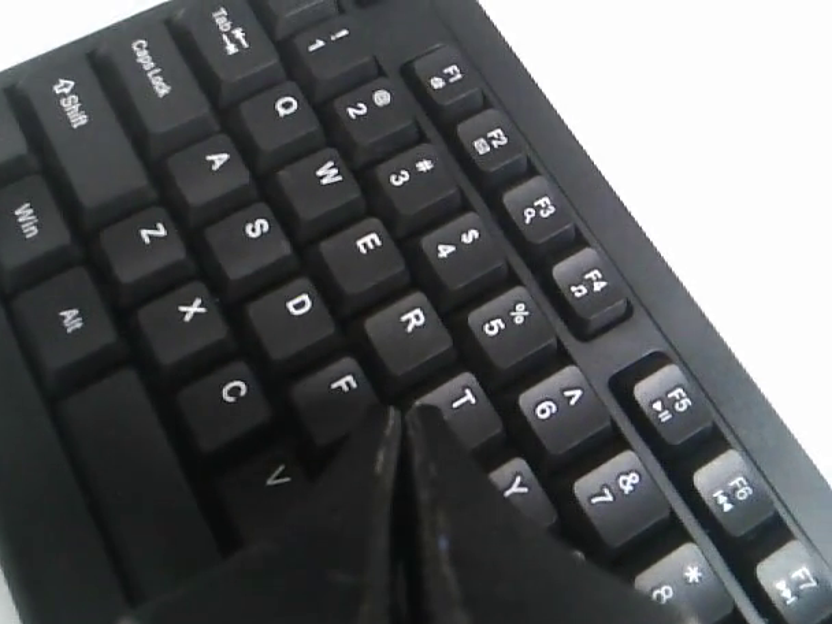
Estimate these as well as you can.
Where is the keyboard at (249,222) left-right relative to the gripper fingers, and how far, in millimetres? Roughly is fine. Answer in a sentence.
The lateral move that lines the hand up with the keyboard at (249,222) is 31 millimetres to the left.
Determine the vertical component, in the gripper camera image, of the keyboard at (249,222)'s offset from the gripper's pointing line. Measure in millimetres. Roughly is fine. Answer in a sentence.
For the arm to point straight at the keyboard at (249,222), its up/down shift in the gripper's own frame is 40 millimetres up.
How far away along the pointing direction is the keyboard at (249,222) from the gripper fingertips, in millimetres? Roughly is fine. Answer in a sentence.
Along where the gripper points, the separation between its tips and the keyboard at (249,222) is 38 millimetres.
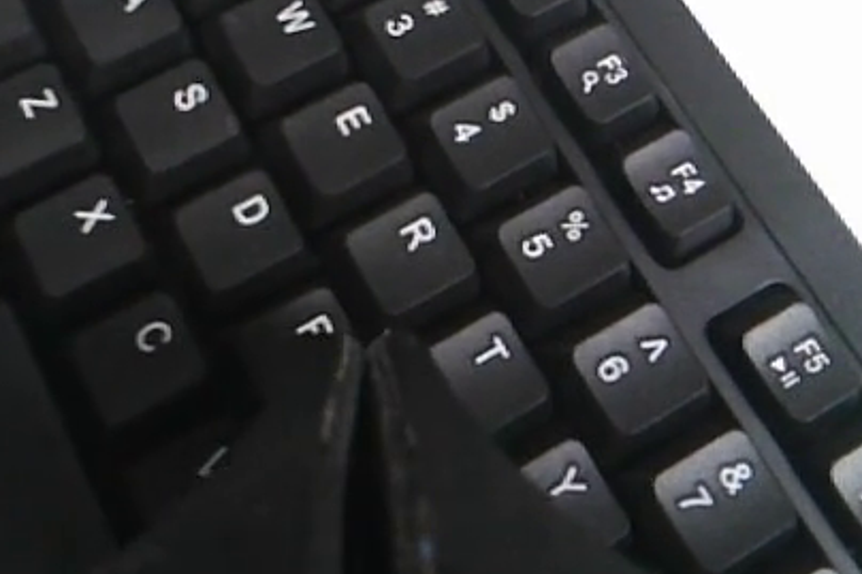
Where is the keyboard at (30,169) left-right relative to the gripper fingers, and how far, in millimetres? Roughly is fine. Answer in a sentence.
The lateral move that lines the hand up with the keyboard at (30,169) is 45 millimetres to the left.
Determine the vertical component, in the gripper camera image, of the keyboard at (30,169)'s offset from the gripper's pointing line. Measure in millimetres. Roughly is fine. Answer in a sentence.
For the arm to point straight at the keyboard at (30,169), its up/down shift in the gripper's own frame is 23 millimetres up.
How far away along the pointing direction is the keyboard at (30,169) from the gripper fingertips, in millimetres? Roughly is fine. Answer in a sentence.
Along where the gripper points, the separation between its tips and the keyboard at (30,169) is 36 millimetres.
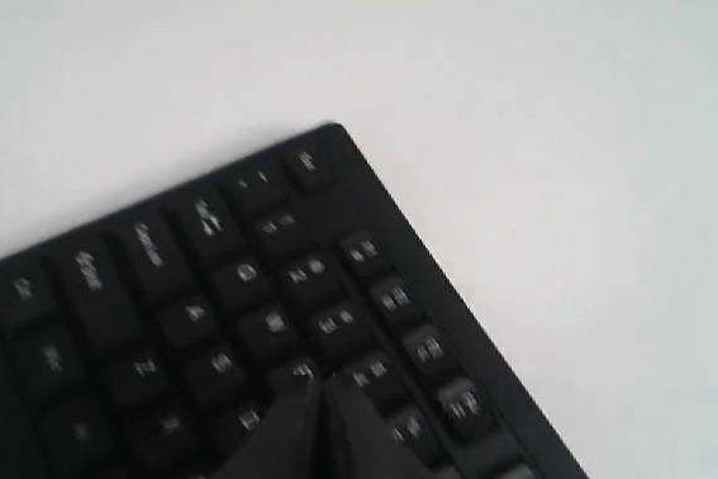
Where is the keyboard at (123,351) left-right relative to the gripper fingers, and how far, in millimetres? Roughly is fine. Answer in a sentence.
The lateral move that lines the hand up with the keyboard at (123,351) is 54 millimetres to the left.
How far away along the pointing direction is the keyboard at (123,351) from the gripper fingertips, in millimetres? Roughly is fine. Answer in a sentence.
Along where the gripper points, the separation between its tips and the keyboard at (123,351) is 59 millimetres.
